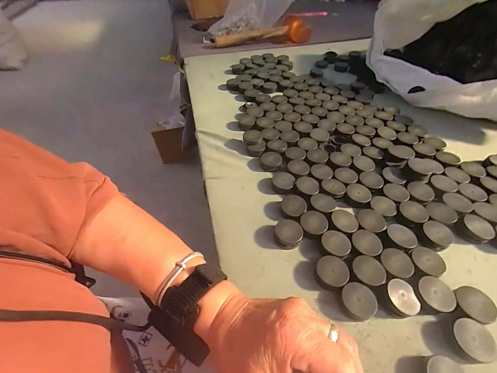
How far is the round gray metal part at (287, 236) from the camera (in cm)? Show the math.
Edge pixels: (288, 219), (288, 249)
Real span parallel to the image plane ≈ 3.7 cm
Span in pixels = 249 - 219 = 30 px
Focal length ≈ 230 px
Distance from the camera = focal length · real span / span in pixels = 230 · 3.7 / 30 = 28.4 cm
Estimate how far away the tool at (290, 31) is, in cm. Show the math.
Edge pixels: (213, 38), (311, 32)
Real span parallel to the image plane ≈ 30.2 cm
Span in pixels = √((311 - 213)² + (38 - 32)²) = 98 px
Distance from the camera = focal length · real span / span in pixels = 230 · 30.2 / 98 = 70.9 cm
